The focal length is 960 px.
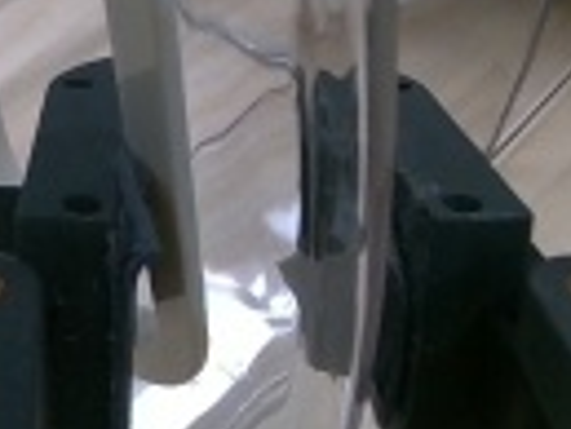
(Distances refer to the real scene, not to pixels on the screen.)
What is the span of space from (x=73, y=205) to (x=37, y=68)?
0.408 feet

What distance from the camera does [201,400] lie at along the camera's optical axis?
150 millimetres

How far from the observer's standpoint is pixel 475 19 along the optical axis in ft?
0.67

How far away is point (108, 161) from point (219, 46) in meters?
0.12

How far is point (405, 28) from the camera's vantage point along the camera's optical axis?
8.02 inches

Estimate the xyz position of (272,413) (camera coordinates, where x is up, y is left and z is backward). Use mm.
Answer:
(-29, 3, -150)

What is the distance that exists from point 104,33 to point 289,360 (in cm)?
8.6

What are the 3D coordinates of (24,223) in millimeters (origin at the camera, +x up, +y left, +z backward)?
(-1, 21, -75)

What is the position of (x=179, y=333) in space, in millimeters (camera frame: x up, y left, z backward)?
(-12, 11, -97)

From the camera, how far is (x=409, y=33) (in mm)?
202

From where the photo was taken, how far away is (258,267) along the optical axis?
16.5cm

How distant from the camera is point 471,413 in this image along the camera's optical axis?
0.277 feet

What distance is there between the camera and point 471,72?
0.642 ft

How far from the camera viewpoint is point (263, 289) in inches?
6.39

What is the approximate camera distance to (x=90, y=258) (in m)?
0.08
